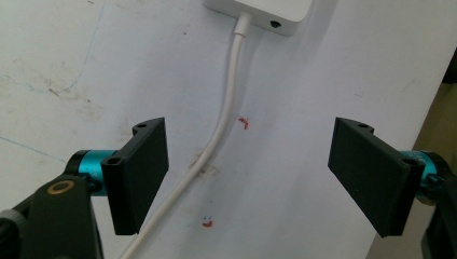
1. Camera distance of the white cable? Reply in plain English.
7.2 in or so.
